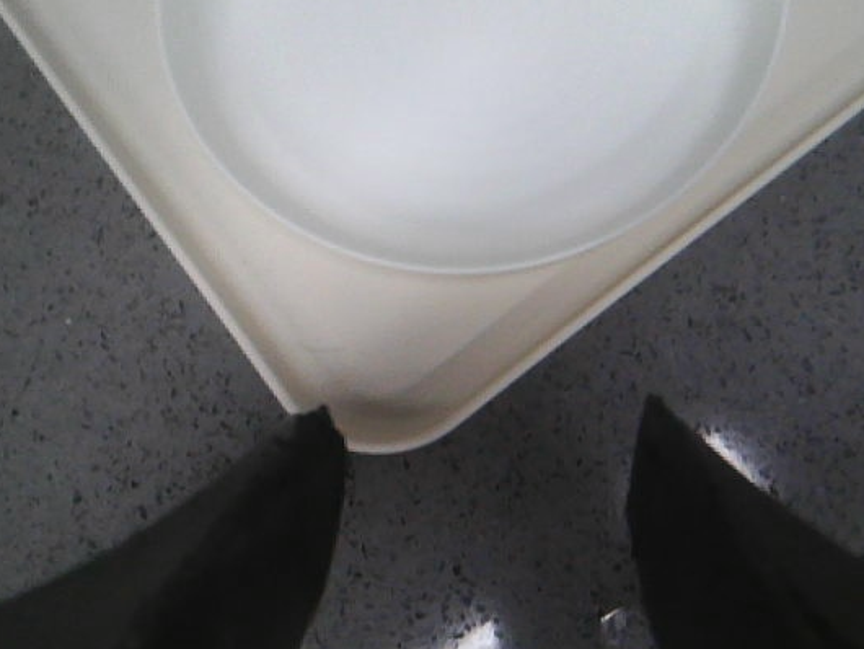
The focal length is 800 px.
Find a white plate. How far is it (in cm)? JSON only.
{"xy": [458, 101], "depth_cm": 24.8}
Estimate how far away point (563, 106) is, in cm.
24.5
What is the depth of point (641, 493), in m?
0.118
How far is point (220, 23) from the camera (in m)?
0.257
